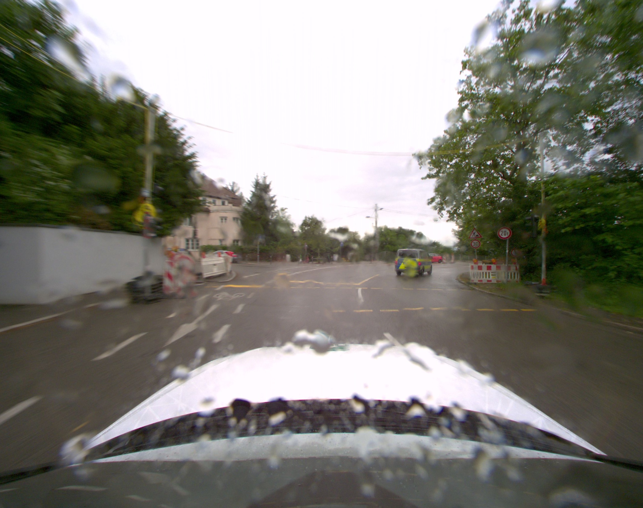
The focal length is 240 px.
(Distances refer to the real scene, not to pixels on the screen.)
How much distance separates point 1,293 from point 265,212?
28179 millimetres

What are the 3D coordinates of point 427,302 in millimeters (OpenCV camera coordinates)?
(3275, 1593, 7740)

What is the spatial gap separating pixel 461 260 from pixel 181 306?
52.3 metres

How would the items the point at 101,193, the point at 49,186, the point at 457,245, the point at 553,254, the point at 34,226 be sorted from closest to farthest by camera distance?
the point at 34,226
the point at 49,186
the point at 101,193
the point at 553,254
the point at 457,245

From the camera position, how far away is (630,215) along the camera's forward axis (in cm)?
696

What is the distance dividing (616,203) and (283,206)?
54011 millimetres

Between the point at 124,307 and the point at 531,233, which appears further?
the point at 531,233

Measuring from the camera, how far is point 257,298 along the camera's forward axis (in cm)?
803

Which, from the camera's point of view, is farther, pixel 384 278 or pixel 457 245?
pixel 457 245

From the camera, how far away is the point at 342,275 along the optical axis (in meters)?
16.3

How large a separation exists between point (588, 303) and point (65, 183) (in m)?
15.4

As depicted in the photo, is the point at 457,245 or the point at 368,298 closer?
the point at 368,298

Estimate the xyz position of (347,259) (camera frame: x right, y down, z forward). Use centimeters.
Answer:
(352, 113, 3988)

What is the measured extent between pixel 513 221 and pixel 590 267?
310 centimetres

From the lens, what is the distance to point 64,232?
691 centimetres

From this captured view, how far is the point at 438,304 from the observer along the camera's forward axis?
742 cm

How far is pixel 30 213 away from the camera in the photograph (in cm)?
651

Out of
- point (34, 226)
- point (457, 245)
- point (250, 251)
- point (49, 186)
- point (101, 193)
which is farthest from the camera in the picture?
point (457, 245)

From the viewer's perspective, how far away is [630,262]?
23.1 ft

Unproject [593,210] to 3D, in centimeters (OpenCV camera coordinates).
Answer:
(821, -128, 738)

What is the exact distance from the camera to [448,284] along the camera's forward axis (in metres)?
13.1

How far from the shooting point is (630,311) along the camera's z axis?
242 inches

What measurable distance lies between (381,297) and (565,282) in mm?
7045
